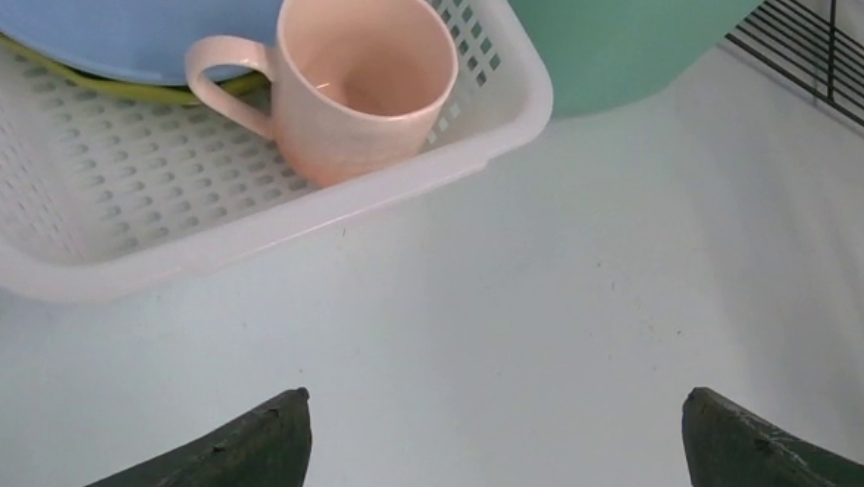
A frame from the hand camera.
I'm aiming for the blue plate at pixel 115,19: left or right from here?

Left

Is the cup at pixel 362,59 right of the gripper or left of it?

Left

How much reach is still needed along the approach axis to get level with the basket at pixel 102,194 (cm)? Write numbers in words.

Eighteen centimetres

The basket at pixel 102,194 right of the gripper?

No

